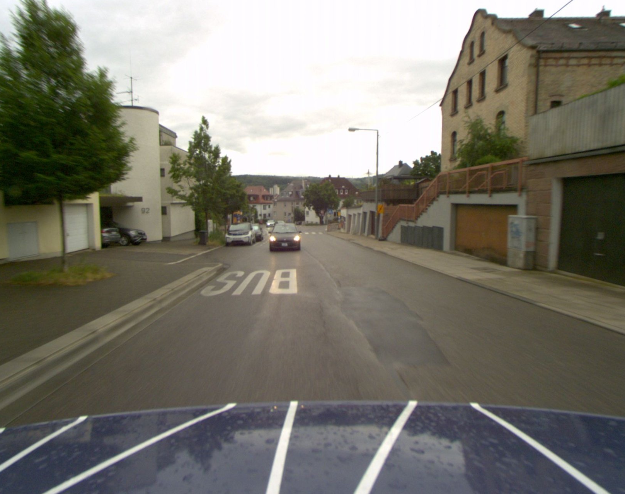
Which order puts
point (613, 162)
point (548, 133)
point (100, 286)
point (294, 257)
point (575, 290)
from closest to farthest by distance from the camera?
point (613, 162)
point (575, 290)
point (100, 286)
point (548, 133)
point (294, 257)

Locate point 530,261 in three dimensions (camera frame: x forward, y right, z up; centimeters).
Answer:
(1006, 596, -36)

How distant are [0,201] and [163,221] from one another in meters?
15.2

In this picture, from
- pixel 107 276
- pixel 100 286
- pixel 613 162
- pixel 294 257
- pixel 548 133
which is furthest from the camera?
pixel 294 257

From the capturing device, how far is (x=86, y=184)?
8.05 m

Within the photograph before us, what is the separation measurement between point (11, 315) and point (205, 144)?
17.0 metres

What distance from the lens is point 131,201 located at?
1956 cm

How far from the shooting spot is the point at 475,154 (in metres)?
19.2

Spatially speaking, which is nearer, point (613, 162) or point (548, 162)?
point (613, 162)

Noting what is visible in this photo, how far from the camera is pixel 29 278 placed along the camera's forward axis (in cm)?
853

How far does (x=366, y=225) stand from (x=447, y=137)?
34.7 ft

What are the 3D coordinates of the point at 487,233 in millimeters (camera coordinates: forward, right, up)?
(12865, 6196, 508)

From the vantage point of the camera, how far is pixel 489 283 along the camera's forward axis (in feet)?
30.1

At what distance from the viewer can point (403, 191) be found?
27732 millimetres

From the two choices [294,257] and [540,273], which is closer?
[540,273]

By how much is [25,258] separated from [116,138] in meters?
6.63

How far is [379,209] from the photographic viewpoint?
2580 cm

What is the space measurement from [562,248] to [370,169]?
48602 millimetres

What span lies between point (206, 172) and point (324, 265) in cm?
1236

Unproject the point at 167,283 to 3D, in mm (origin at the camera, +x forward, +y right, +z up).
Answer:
(8957, -3757, -936)

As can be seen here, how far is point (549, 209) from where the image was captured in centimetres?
951

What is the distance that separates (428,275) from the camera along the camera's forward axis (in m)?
10.8

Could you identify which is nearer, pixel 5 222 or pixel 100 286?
pixel 100 286
